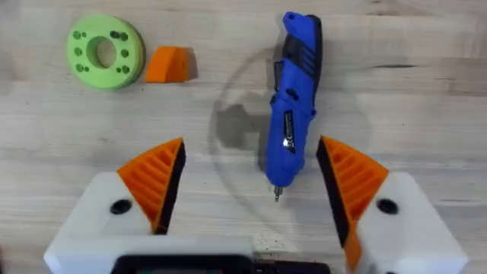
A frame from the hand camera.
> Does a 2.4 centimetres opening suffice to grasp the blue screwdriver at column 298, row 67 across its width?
No.
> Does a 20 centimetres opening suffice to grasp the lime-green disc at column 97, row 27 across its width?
Yes.
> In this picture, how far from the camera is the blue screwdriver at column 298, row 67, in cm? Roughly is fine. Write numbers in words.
Thirty-one centimetres.
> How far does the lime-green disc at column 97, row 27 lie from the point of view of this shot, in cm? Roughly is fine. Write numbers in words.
Thirty-three centimetres.
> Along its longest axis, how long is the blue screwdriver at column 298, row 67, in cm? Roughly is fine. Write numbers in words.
Twenty centimetres.
